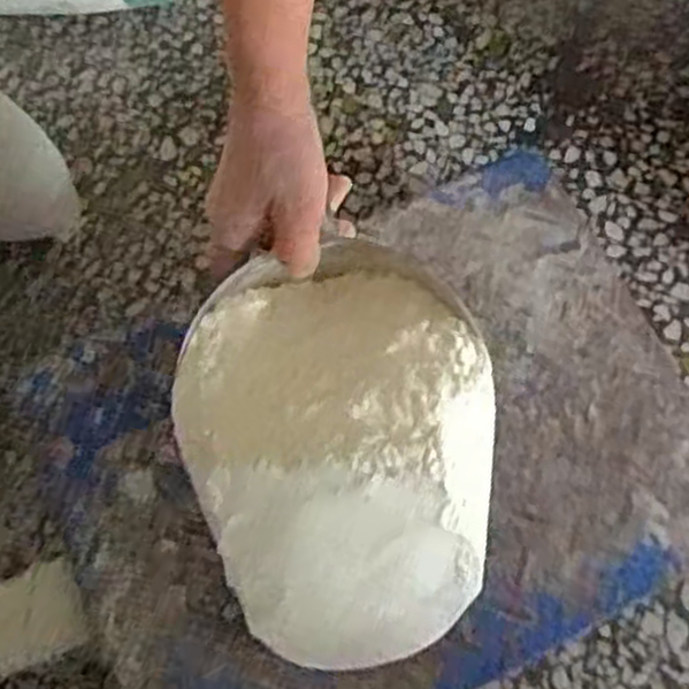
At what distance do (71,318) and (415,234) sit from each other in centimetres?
27.9

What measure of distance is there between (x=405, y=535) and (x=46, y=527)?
0.956 feet

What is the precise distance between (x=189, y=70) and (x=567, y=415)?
1.451ft

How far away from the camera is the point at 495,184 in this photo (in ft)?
2.065

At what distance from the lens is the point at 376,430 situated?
472 millimetres

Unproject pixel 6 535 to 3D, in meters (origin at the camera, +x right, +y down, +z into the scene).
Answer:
(-0.235, 0.131, 0.643)

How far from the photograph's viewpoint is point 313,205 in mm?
495

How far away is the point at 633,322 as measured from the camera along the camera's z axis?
0.602 meters

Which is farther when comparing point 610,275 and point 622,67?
point 622,67

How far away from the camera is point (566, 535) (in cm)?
55.3

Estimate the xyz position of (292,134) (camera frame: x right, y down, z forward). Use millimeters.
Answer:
(-28, -115, 484)

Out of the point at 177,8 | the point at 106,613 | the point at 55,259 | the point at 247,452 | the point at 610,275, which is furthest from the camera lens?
the point at 177,8

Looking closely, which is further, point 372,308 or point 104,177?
point 104,177

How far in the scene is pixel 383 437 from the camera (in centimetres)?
47.1

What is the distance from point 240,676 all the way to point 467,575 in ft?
0.471

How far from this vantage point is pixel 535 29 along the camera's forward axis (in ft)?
2.572

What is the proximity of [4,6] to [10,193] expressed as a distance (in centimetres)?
19.5

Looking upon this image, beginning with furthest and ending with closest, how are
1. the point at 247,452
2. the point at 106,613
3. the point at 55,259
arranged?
the point at 55,259 > the point at 106,613 > the point at 247,452

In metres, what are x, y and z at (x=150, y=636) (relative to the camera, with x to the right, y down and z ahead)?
(-0.111, 0.165, 0.534)

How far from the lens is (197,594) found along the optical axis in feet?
1.786

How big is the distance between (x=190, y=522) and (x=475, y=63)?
1.523 feet

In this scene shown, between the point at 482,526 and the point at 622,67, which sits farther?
the point at 622,67

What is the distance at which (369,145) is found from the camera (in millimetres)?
750
